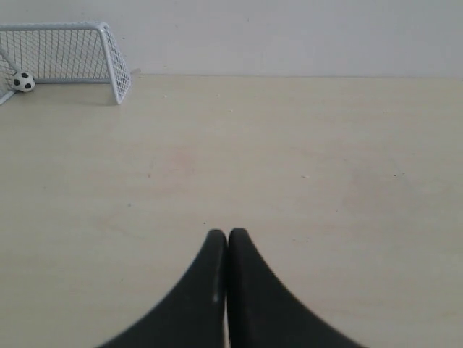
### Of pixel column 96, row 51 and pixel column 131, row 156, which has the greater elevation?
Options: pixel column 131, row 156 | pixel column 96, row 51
pixel column 96, row 51

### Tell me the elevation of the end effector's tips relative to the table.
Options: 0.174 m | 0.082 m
0.174 m

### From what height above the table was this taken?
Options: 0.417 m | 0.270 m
0.270 m

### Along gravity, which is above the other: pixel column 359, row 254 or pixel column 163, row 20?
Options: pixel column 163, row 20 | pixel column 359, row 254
pixel column 163, row 20

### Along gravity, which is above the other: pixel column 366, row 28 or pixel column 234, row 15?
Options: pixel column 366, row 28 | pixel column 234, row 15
pixel column 234, row 15

